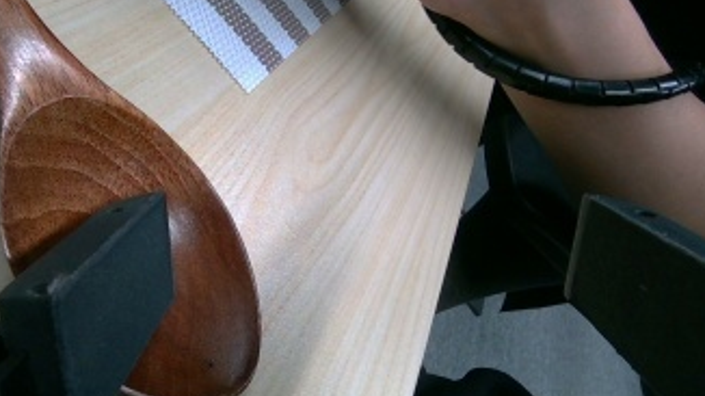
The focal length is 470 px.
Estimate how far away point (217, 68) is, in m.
0.139
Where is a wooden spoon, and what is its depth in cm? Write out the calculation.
Position in the image: (87, 156)
Opposite edges: (0, 228), (131, 106)
Span in the image = √((131 − 0)² + (228 − 106)²) = 179 px
Actual span ≈ 3.0 cm
Depth = focal length × actual span / span in the image = 470 × 3.0 / 179 = 7.9 cm
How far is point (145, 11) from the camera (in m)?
0.128
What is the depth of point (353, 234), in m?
0.153
